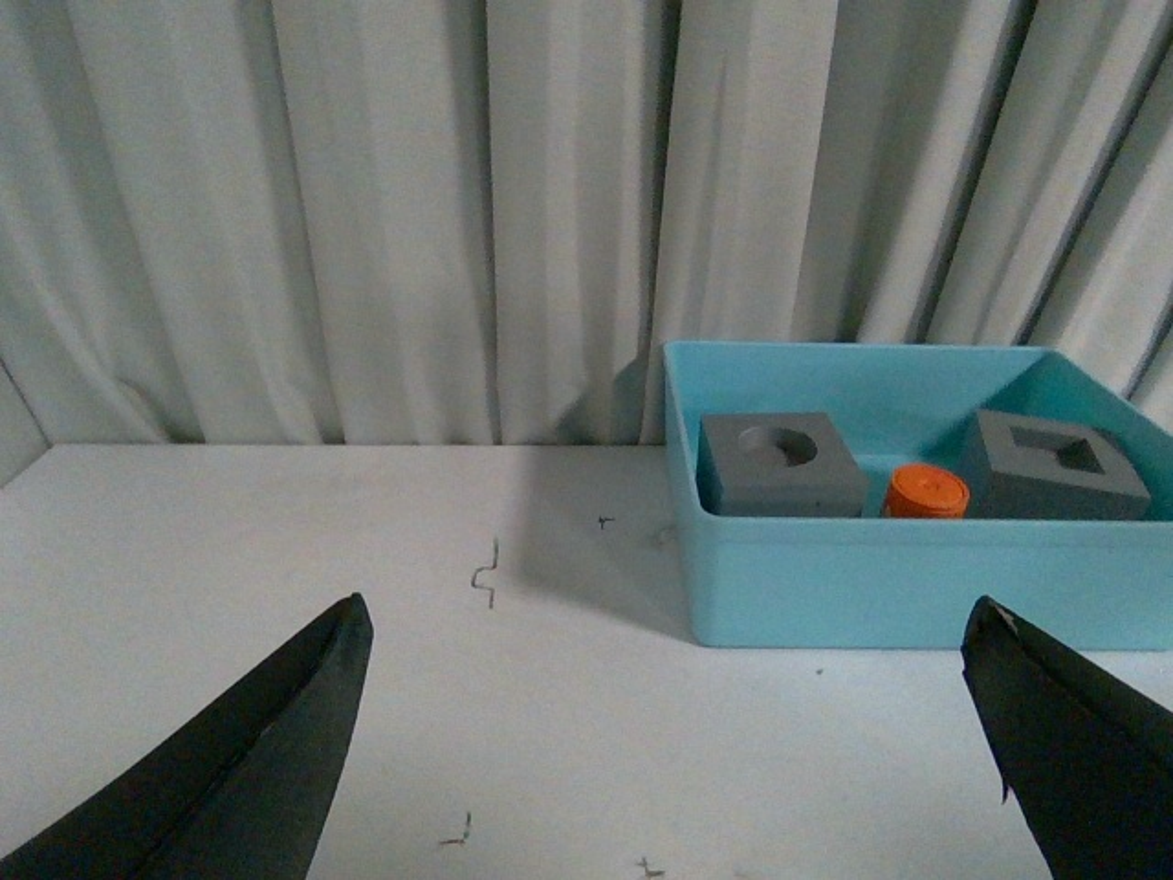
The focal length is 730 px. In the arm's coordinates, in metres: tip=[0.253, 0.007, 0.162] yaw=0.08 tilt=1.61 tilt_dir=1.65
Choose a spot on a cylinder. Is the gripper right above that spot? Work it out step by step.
Cylinder: at (928, 490)
Spot straight below the gripper: below the image
Gap right in the image: about 0.216 m
Gap up in the image: about 0.314 m
Image right, in the arm's axes = (cos(yaw), sin(yaw)) = (cos(0.08), sin(0.08)) = (0.997, 0.080)
Image up, in the arm's axes = (-sin(yaw), cos(yaw)) = (-0.080, 0.997)
Move = gap right * image right + gap up * image up = 0.216 * (0.997, 0.080) + 0.314 * (-0.080, 0.997) = (0.190, 0.330) m
Goal = tip + move = (0.253, 0.007) + (0.190, 0.330) = (0.443, 0.337) m
Length of the move = sqrt(0.190^2 + 0.330^2) = 0.381 m
Lined up (within 0.02 m)? 0.381 >= 0.02, so no
